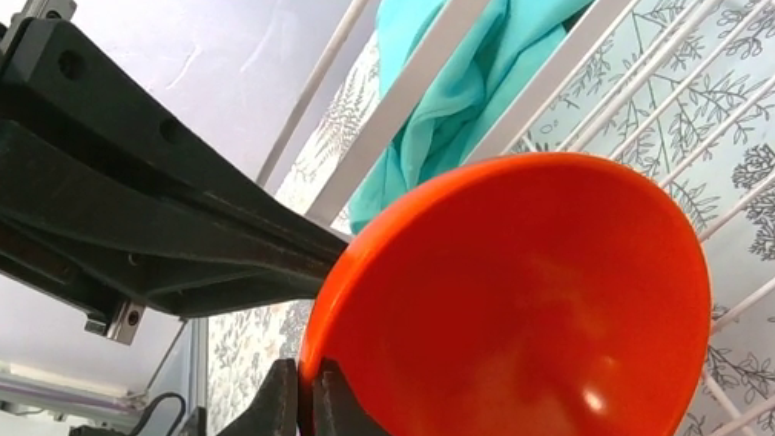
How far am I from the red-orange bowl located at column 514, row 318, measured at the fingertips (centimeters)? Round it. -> 7
